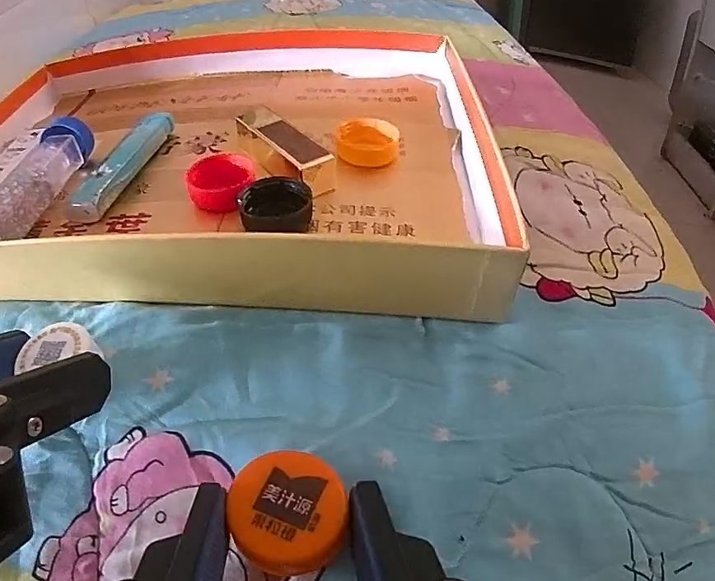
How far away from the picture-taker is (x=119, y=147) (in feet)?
0.767

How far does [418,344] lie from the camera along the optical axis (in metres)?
0.165

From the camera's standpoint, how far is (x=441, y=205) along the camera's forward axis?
21.9cm

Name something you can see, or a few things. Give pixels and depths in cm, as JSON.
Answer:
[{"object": "orange cap", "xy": [287, 513], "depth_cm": 10.7}]

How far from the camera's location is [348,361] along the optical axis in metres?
0.158

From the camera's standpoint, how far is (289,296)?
169 millimetres

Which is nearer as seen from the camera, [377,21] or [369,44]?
[369,44]

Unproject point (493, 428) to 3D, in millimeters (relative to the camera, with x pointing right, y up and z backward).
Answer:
(42, -40, -144)

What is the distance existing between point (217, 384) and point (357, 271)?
0.056 meters

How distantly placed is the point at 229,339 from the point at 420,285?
0.065 metres

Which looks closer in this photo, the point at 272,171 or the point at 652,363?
the point at 652,363

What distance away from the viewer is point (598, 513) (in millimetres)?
125

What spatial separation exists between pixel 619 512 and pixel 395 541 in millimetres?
80

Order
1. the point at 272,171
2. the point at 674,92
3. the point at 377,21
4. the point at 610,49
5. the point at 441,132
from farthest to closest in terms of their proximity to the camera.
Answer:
the point at 610,49 > the point at 674,92 > the point at 377,21 > the point at 441,132 > the point at 272,171

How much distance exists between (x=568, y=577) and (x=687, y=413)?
0.258 feet

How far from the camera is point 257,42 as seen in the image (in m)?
0.316

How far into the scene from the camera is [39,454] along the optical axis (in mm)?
129

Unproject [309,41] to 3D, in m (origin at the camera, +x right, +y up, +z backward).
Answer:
(-0.028, 0.171, -0.316)
